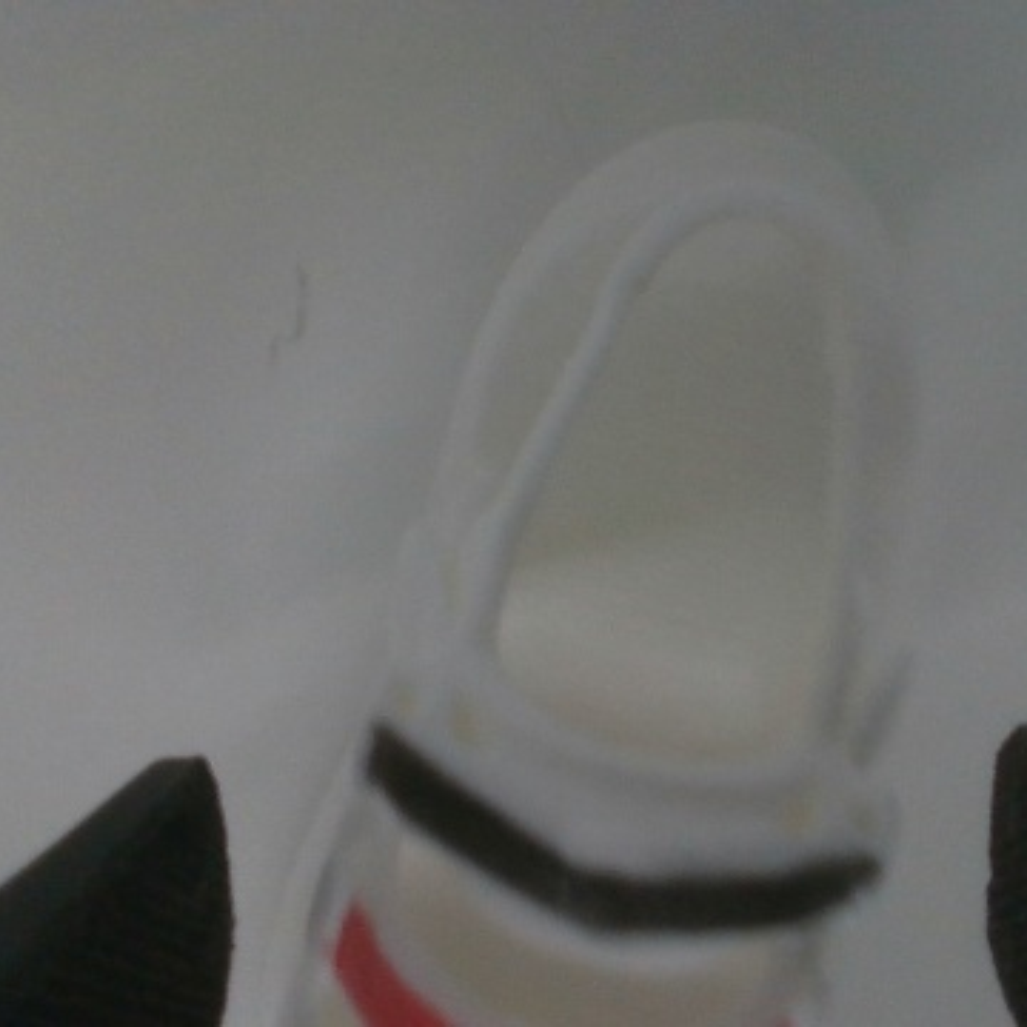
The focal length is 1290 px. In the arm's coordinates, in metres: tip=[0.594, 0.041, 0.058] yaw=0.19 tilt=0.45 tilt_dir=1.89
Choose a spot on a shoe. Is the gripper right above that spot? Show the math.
Shoe: at (654, 629)
Where the gripper would land: (625, 830)
Error right in the image ≈ 0.003 m
Error up in the image ≈ 0.018 m
Image right, in the arm's axes = (cos(yaw), sin(yaw)) = (cos(0.19), sin(0.19)) = (0.982, 0.189)
Image up, in the arm's axes = (-sin(yaw), cos(yaw)) = (-0.189, 0.982)
Move = error right × image right + error up × image up = 0.003 × (0.982, 0.189) + 0.018 × (-0.189, 0.982) = (0.000, 0.018) m
Target = tip + move = (0.594, 0.041) + (0.000, 0.018) = (0.594, 0.059) m
Distance to move = √(0.000² + 0.018²) = 0.018 m
Lined up (within 0.02 m)? 0.018 < 0.02, so yes
